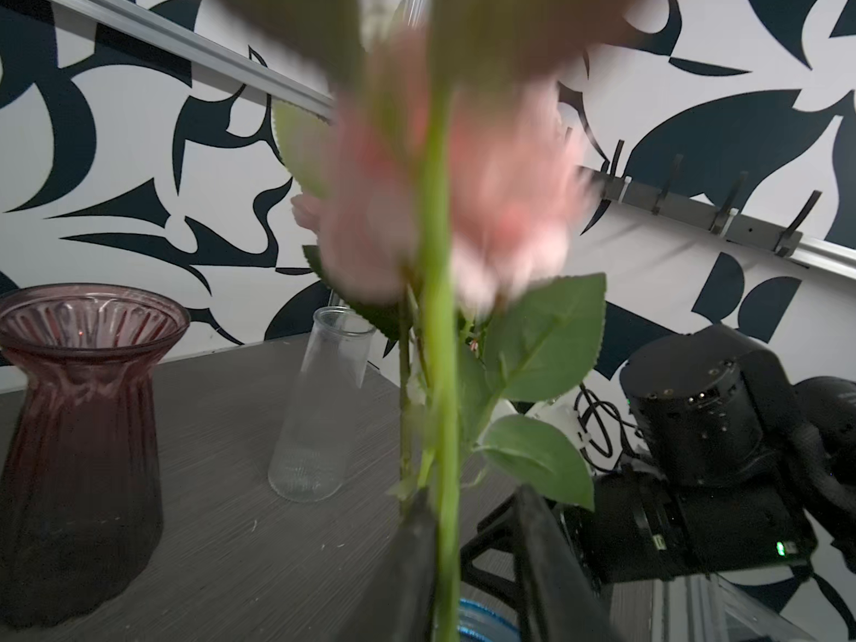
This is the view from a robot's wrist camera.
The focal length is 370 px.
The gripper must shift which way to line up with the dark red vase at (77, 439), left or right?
left
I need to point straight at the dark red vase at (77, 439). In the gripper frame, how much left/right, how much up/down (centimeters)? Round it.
left by 27 / down by 10
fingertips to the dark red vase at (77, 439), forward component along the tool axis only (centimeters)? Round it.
12
